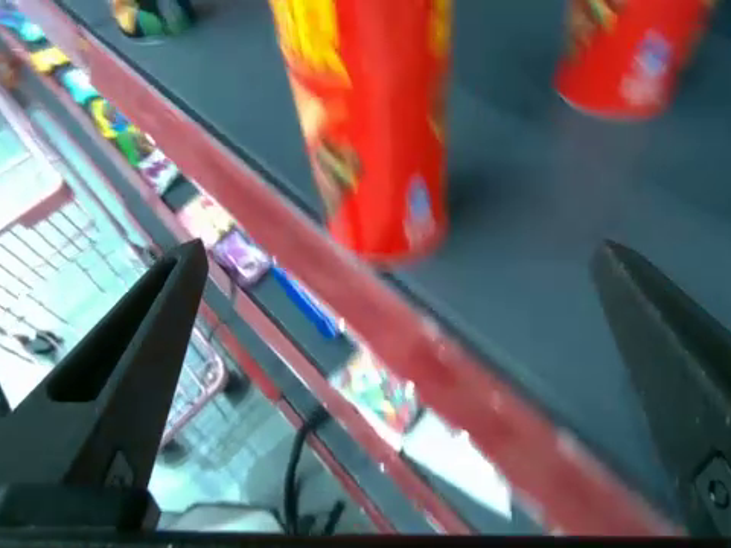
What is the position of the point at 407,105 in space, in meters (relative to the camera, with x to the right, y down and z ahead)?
(0.015, -0.059, 0.177)

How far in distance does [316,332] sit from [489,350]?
20.36 inches

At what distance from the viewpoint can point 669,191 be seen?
266 mm

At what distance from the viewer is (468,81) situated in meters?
0.343

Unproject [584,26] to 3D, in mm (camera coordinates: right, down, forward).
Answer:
(121, -137, 279)

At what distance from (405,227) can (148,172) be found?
0.868 meters

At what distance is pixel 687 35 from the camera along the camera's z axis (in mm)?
269

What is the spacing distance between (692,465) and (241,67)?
38.5 centimetres

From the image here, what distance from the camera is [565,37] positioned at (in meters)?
0.361

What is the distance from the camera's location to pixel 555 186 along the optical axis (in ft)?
0.906

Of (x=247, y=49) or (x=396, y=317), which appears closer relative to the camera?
(x=396, y=317)

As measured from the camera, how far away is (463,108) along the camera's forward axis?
0.325 metres

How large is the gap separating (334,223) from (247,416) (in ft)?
3.475

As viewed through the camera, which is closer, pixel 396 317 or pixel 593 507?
pixel 593 507

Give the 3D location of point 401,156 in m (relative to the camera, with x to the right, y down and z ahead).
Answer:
(0.014, -0.046, 0.195)

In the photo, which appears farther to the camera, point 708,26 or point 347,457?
point 347,457

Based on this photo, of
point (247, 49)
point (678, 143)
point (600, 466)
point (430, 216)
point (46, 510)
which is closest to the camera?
point (46, 510)

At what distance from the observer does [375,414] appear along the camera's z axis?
0.636 metres

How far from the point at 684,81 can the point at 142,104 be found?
383 millimetres

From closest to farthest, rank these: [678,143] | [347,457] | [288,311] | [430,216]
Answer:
[430,216] → [678,143] → [288,311] → [347,457]

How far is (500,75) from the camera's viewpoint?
1.124 feet

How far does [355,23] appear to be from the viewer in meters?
0.148
